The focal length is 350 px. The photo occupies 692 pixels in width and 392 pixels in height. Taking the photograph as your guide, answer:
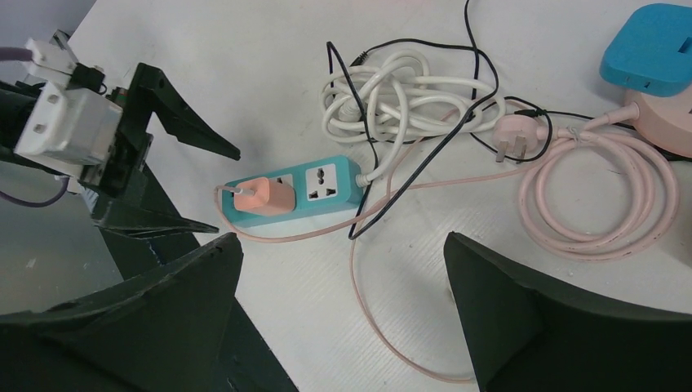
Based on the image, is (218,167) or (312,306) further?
(218,167)

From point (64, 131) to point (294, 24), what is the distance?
31.8 centimetres

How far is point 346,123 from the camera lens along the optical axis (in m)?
0.355

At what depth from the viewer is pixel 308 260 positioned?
0.377 m

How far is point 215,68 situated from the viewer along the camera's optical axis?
0.489m

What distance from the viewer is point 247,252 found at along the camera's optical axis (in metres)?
0.410

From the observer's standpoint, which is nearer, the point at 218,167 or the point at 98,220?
the point at 98,220

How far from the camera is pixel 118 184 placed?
0.291m

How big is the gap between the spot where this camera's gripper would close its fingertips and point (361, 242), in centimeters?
21.0

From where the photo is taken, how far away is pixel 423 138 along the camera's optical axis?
351mm

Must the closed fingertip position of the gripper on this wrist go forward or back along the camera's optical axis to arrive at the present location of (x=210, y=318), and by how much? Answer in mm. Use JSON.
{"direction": "back", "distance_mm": 33}

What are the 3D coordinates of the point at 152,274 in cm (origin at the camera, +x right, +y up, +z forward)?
(-5.5, -2.2, 10.0)

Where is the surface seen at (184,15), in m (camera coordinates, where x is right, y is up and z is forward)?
(-0.251, 0.282, 0.538)

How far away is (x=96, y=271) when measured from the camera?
0.509 meters

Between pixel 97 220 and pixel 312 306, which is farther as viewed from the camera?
pixel 312 306

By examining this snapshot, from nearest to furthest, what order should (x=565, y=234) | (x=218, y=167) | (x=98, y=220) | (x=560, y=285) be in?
(x=560, y=285), (x=98, y=220), (x=565, y=234), (x=218, y=167)

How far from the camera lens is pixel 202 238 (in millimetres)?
440

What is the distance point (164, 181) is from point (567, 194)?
48.1 centimetres

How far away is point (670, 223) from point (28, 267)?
0.841m

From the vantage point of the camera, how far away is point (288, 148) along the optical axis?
41.4 centimetres

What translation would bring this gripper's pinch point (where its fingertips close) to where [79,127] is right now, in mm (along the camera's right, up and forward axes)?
(-159, 61, 59)

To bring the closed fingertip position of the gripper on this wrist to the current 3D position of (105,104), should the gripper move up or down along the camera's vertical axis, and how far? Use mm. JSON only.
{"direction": "up", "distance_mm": 77}

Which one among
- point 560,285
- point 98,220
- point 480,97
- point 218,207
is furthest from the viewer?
point 218,207

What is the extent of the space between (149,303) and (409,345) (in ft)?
0.930

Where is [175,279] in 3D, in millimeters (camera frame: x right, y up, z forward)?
(-46, -22, 94)

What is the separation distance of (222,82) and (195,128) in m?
0.180

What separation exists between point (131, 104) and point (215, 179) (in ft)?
0.599
